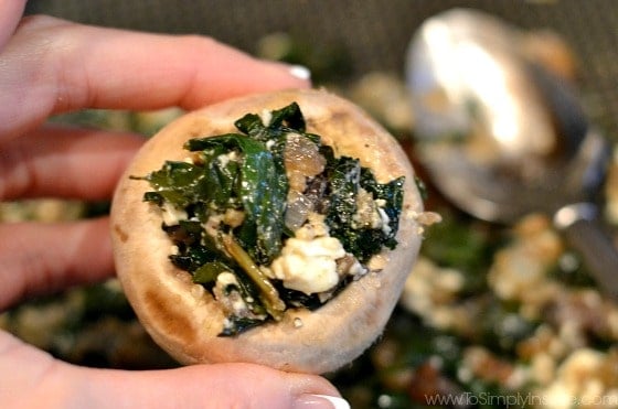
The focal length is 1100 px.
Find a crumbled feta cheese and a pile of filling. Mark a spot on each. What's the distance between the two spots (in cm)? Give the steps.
Crumbled feta cheese: at (309, 264), depth ≈ 17.0 cm
Pile of filling: at (273, 217), depth ≈ 17.3 cm
Gap across the image ≈ 0.9 cm
Depth gap = 17.3 - 17.0 = 0.3 cm
Total distance = √(gap across the image² + depth gap²) = √(0.9² + 0.3²) = 0.9 cm
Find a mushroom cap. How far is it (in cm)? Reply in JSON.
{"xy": [297, 327], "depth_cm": 17.6}
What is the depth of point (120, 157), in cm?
23.8
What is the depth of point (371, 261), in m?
0.182
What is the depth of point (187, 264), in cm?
18.0
